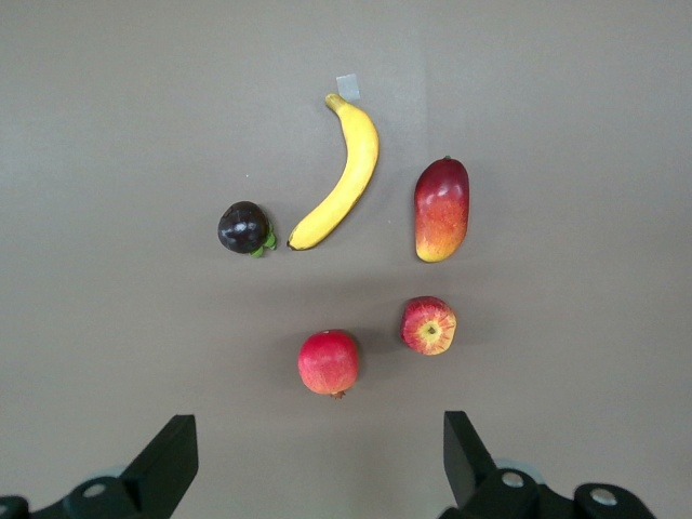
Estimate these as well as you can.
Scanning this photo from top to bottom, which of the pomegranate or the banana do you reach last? the pomegranate
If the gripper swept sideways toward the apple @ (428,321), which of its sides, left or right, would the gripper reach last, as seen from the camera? right
